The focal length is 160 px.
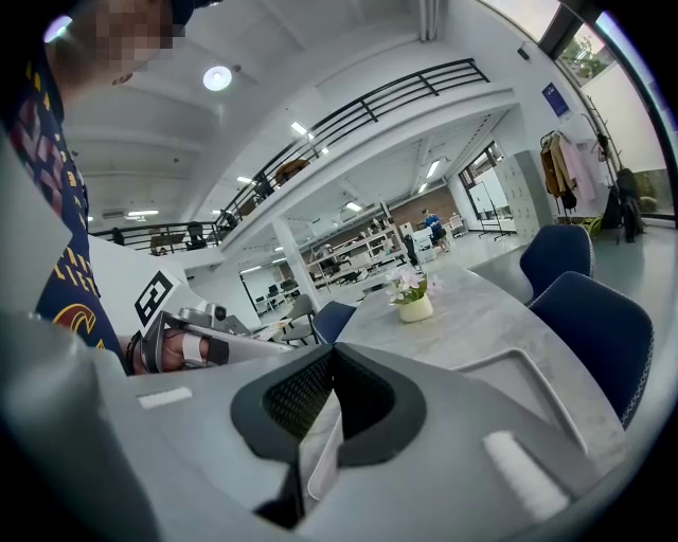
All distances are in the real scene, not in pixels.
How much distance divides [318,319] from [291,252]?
109.12 inches

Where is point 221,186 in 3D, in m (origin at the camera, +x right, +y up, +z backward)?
(-3.274, 2.287, -3.769)

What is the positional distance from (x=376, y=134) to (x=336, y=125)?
99.7cm

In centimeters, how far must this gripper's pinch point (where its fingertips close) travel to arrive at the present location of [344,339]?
61.3

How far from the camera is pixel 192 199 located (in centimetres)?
351.2

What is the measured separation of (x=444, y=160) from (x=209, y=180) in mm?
6262

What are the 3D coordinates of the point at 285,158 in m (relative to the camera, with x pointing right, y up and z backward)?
(-1.143, 2.449, -3.150)

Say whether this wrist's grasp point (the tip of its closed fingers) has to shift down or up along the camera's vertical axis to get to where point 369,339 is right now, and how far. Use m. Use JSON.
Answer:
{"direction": "down", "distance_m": 0.228}

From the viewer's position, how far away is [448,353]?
0.334 m

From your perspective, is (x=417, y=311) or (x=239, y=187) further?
(x=239, y=187)

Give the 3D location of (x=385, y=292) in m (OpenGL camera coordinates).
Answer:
(0.318, -0.171, -1.011)

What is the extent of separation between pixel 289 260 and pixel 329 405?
3.340 metres

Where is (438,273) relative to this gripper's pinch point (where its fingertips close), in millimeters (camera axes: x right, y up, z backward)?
(624, 9, -771)

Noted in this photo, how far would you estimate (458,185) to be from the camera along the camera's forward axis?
426.2 centimetres

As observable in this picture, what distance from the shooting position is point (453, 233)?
4.837 m

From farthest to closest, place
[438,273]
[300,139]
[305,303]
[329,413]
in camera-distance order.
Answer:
[300,139] > [305,303] > [438,273] > [329,413]

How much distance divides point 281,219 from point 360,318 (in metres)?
3.195

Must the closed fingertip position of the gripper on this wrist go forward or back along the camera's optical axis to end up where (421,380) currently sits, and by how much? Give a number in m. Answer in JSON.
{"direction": "back", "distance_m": 0.049}

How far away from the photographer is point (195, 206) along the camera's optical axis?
149.94 inches

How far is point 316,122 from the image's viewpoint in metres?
2.791

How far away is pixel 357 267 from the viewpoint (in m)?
2.964

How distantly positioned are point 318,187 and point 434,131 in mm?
2337

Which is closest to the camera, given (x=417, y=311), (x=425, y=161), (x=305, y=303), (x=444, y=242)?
(x=417, y=311)

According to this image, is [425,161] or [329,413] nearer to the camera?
[329,413]

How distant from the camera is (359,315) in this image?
838 mm

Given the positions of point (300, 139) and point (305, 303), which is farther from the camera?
point (300, 139)

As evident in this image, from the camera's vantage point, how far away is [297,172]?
10.633 feet
